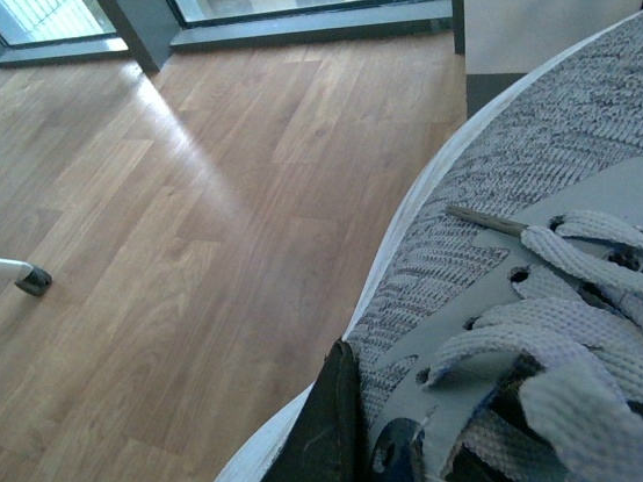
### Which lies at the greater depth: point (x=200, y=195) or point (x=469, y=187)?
point (x=200, y=195)

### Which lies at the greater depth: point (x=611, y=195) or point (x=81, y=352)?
point (x=81, y=352)

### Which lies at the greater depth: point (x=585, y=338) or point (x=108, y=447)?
point (x=108, y=447)

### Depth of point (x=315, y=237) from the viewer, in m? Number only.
0.749

